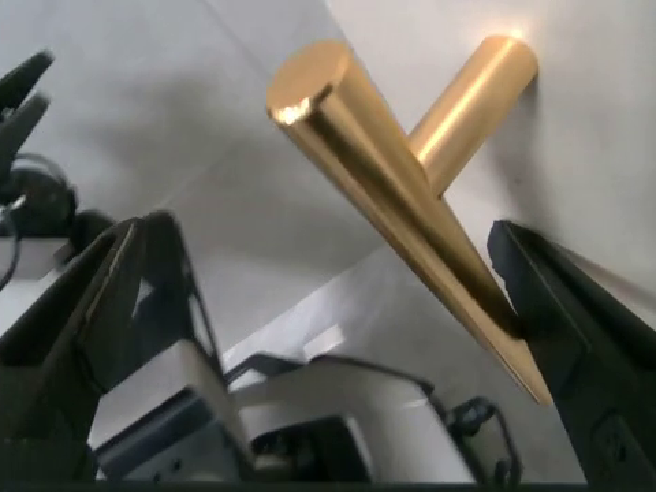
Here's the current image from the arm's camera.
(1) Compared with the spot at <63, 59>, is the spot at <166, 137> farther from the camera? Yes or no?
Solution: Yes
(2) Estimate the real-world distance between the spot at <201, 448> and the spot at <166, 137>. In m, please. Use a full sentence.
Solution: The estimated distance from the spot at <166, 137> to the spot at <201, 448> is 0.439 metres.
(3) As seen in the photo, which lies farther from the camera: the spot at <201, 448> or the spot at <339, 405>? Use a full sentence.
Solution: Between the spot at <339, 405> and the spot at <201, 448>, the one that lies farther from the camera is the spot at <339, 405>.
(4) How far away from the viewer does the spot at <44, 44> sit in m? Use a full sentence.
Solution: The estimated depth of the spot at <44, 44> from the camera is 0.503 metres.
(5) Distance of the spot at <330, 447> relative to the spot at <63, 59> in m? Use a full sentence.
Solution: In the real scene, the spot at <63, 59> and the spot at <330, 447> are separated by 0.578 metres, point to point.
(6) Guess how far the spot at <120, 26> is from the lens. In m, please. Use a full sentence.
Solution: Relative to the camera, the spot at <120, 26> sits at a depth of 0.516 metres.
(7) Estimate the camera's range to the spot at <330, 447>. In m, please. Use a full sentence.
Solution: The camera sees the spot at <330, 447> at a depth of 0.532 metres.
